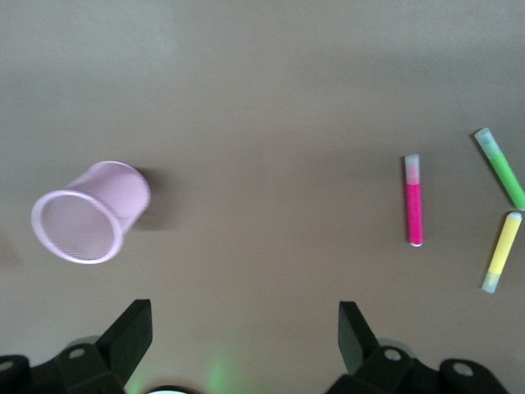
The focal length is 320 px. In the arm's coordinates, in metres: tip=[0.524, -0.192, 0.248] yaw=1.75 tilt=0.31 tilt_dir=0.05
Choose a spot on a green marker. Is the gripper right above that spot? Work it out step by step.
Green marker: pixel (496, 158)
Spot straight below the gripper: (264, 172)
Error right in the image ≈ 0.277 m
Error up in the image ≈ 0.017 m
Image right, in the arm's axes = (cos(yaw), sin(yaw)) = (cos(1.75), sin(1.75)) = (-0.178, 0.984)
Image up, in the arm's axes = (-sin(yaw), cos(yaw)) = (-0.984, -0.178)
Move = error right × image right + error up × image up = 0.277 × (-0.178, 0.984) + 0.017 × (-0.984, -0.178) = (-0.066, 0.270) m
New position = tip + move = (0.524, -0.192) + (-0.066, 0.270) = (0.458, 0.078) m
Distance to move = √((-0.066)² + 0.270²) = 0.278 m
Lined up (within 0.02 m)? 0.278 ≥ 0.02, so no
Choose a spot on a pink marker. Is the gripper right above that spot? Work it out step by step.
Pink marker: pixel (414, 213)
Spot straight below the gripper: (264, 172)
Error right in the image ≈ 0.193 m
Error up in the image ≈ -0.056 m
Image right, in the arm's axes = (cos(yaw), sin(yaw)) = (cos(1.75), sin(1.75)) = (-0.178, 0.984)
Image up, in the arm's axes = (-sin(yaw), cos(yaw)) = (-0.984, -0.178)
Move = error right × image right + error up × image up = 0.193 × (-0.178, 0.984) + (-0.056) × (-0.984, -0.178) = (0.021, 0.200) m
New position = tip + move = (0.524, -0.192) + (0.021, 0.200) = (0.545, 0.008) m
Distance to move = √(0.021² + 0.200²) = 0.201 m
Lined up (within 0.02 m)? 0.201 ≥ 0.02, so no
